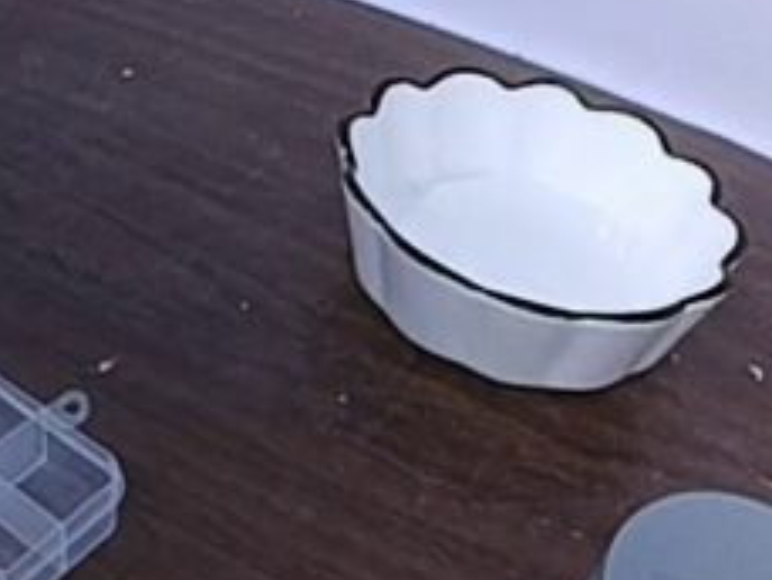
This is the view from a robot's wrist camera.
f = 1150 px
Determine whether the white bowl at pixel 530,230 is narrower than 6.5 cm. (Y/N)
N
